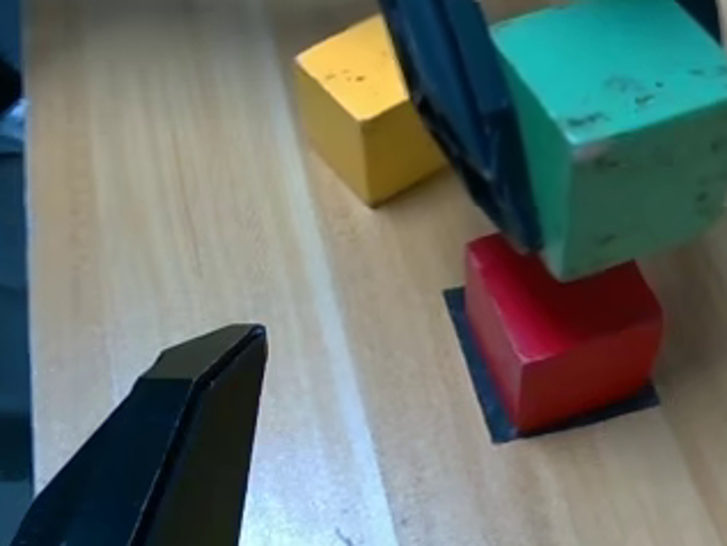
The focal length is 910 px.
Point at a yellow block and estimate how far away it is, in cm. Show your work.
Position in the image: (363, 127)
Opposite edges: (328, 42), (395, 193)
Apparent size = √((395 − 328)² + (193 − 42)²) = 165 px
True size ≈ 5.2 cm
Distance from the camera = focal length × true size / apparent size = 910 × 5.2 / 165 = 28.7 cm
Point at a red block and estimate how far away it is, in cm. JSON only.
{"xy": [567, 349], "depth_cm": 22.5}
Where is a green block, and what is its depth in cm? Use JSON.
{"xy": [634, 104], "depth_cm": 18.0}
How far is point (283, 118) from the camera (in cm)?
32.2
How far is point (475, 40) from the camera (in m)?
0.192
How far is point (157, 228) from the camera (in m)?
0.295
